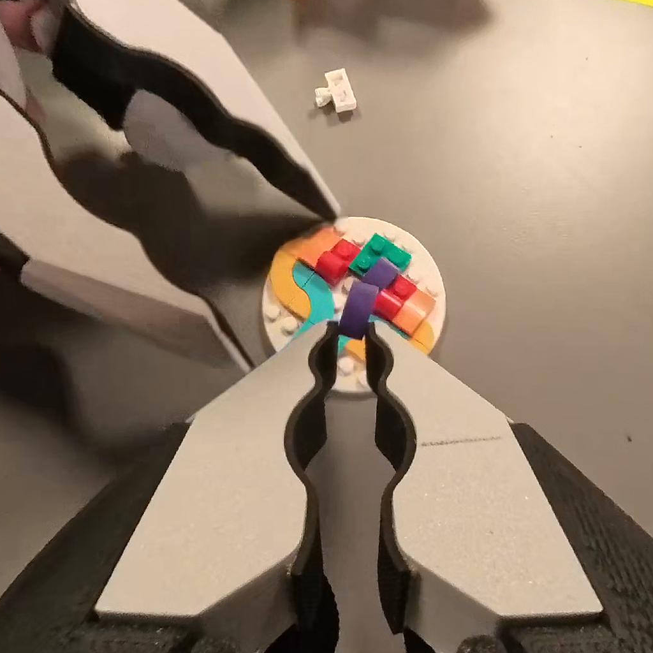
The distance of the surface at (249, 184) from the surface at (421, 101) is about 2.9 in.
The segment joining the surface at (307, 423) and the surface at (531, 111) has a length of 6.5 in.
The actual distance between the surface at (425, 218) and the surface at (463, 113) is close to 1.8 in.
Between the surface at (249, 184) and the surface at (307, 423), the one that comes first in depth is the surface at (307, 423).
Of the surface at (85, 497) and the surface at (421, 101), the one sitting further away is the surface at (421, 101).
The surface at (531, 111) is at a depth of 8.0 in.
The surface at (425, 218) is at a depth of 7.6 in.
